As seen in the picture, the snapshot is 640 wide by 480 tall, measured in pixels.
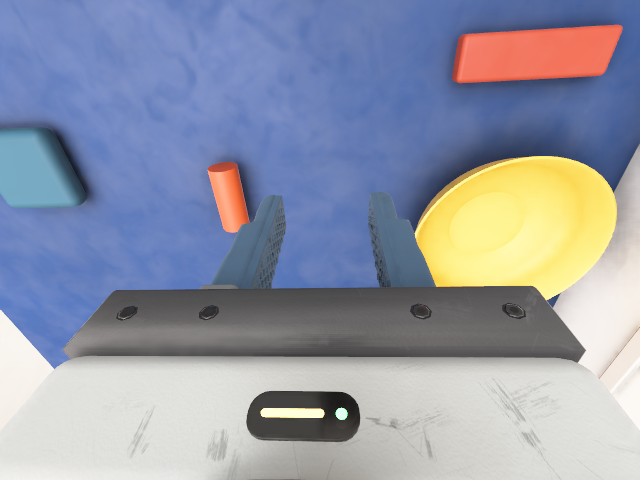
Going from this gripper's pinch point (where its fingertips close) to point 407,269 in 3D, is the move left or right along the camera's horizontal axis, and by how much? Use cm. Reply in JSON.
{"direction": "right", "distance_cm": 2.6}

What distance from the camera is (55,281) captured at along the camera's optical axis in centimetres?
43.1

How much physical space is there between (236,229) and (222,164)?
0.231 feet

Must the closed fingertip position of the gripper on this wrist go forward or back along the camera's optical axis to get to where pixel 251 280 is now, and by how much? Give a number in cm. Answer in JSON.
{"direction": "back", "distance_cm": 6.0}

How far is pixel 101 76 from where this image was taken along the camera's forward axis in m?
0.281

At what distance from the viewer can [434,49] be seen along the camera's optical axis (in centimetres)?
25.9

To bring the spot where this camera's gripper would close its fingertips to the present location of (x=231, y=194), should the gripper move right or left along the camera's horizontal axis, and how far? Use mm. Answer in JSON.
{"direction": "left", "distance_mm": 95}

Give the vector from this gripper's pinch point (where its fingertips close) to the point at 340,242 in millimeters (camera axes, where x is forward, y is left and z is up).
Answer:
(210, -22, -19)

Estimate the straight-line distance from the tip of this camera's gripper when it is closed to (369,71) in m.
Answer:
0.176

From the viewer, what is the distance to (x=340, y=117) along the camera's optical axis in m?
0.292

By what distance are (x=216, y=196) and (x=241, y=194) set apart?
2.5 cm

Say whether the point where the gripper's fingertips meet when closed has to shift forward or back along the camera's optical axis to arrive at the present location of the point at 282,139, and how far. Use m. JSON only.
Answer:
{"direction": "forward", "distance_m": 0.143}

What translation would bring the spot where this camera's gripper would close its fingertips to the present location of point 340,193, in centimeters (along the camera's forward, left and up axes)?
(17.4, -1.9, 3.6)

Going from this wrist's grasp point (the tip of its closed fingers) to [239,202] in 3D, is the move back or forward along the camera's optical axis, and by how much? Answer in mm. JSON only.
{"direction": "forward", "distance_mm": 159}

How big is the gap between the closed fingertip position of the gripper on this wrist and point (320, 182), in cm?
17.4

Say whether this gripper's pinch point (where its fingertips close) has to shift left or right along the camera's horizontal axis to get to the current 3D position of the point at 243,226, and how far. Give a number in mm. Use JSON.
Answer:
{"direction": "left", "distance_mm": 37}

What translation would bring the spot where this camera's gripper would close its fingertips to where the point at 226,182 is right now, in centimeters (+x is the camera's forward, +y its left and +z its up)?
(14.1, 9.8, 4.2)

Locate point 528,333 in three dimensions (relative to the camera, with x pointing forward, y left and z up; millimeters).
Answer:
(63, -44, -20)

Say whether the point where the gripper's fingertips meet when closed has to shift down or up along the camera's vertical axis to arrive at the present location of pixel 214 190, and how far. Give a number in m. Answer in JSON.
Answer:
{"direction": "up", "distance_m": 0.035}

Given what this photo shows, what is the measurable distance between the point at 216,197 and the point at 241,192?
1.03 inches
